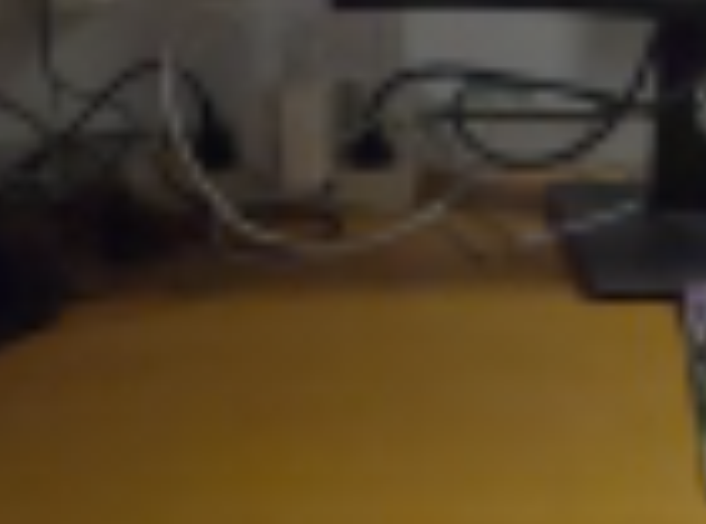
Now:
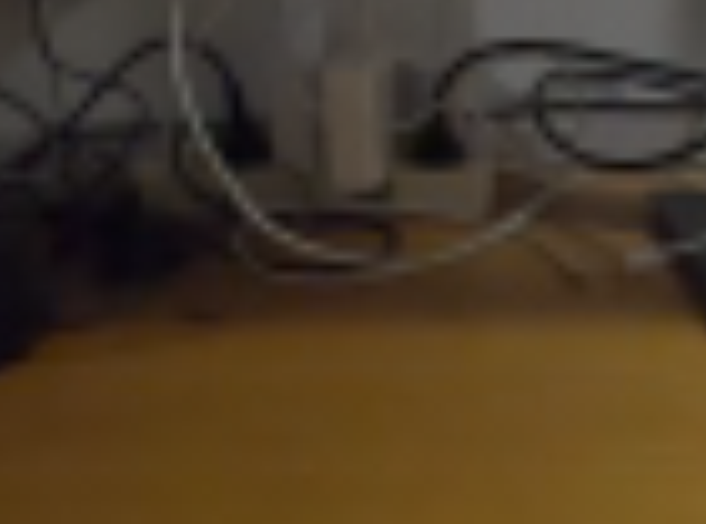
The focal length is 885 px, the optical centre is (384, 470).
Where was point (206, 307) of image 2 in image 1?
[190, 284]
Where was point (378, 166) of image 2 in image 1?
[324, 168]
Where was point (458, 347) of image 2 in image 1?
[382, 311]
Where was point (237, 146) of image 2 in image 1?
[211, 154]
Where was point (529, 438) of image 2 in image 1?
[430, 375]
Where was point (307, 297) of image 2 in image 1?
[268, 275]
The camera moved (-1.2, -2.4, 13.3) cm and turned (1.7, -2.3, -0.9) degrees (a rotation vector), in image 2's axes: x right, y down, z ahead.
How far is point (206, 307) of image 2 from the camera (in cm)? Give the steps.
Match in image 1: (190, 284)
Lens distortion: too large to triangulate
Depth by eye: about 45.0 cm
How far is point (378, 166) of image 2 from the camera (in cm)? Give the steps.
Match in image 1: (324, 168)
Lens distortion: too large to triangulate
Depth by eye: about 50.2 cm
